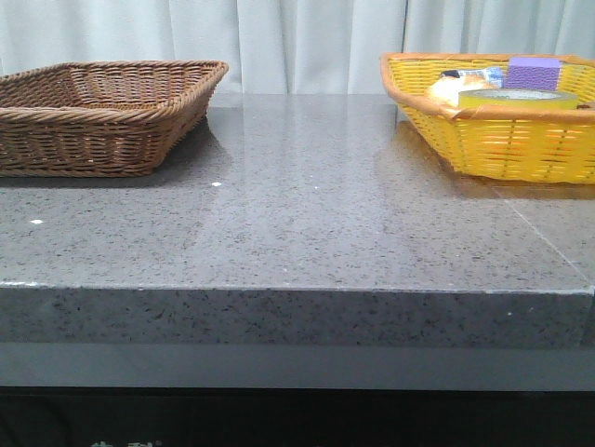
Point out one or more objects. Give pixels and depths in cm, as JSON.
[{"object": "white curtain", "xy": [266, 47], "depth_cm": 80.0}, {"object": "blue snack packet", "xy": [492, 75], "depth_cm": 63.5}, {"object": "white orange plush toy", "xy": [445, 89], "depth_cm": 58.3}, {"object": "brown wicker basket", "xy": [68, 118], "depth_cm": 35.2}, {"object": "purple sponge block", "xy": [520, 73], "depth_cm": 59.2}, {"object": "yellow wicker basket", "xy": [547, 143], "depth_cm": 34.4}]
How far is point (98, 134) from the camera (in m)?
0.368
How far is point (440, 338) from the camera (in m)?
0.261
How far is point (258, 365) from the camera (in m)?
0.296
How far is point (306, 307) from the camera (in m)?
0.255
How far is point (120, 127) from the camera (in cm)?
36.1
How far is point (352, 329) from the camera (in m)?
0.260
